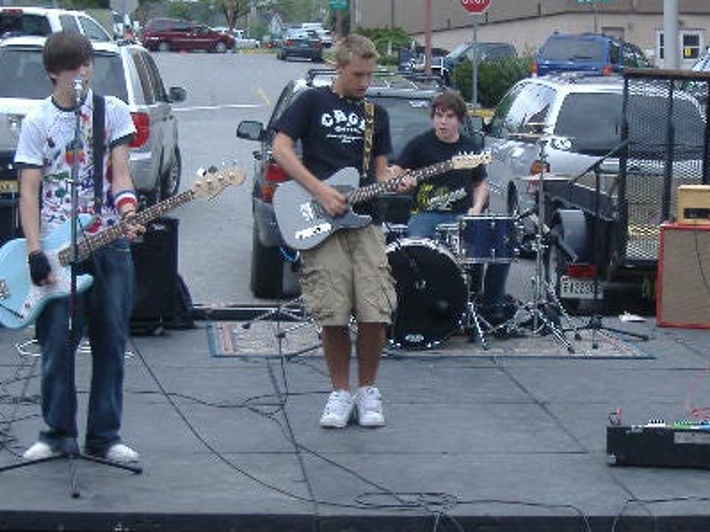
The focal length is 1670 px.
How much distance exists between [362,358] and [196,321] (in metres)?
3.40

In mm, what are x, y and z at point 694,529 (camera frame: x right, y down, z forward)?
(1399, 1084, 6862)

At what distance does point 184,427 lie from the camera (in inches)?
332

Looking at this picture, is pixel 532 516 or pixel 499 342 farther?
pixel 499 342

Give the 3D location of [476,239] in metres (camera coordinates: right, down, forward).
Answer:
(0.77, -0.17, 10.60)

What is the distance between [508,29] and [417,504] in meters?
48.4

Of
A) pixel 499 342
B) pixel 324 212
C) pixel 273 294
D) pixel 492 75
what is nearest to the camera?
pixel 324 212

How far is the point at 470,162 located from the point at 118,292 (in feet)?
8.56

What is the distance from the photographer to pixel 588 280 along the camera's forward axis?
1354 centimetres

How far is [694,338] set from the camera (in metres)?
11.6

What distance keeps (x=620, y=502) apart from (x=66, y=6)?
62.2 meters

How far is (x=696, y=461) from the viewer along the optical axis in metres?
7.64

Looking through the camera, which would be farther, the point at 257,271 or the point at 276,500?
the point at 257,271

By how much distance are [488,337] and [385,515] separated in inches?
174

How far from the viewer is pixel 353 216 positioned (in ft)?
27.1

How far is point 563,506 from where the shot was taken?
6979mm

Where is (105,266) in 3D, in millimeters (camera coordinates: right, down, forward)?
(-1110, 0, 7497)

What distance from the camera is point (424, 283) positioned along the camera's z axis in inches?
417

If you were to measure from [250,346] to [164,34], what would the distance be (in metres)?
57.6

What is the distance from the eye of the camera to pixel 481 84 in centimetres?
3522

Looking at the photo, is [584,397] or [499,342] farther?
[499,342]

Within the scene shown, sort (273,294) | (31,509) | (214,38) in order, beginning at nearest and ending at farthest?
(31,509), (273,294), (214,38)

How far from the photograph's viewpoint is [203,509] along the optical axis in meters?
6.83
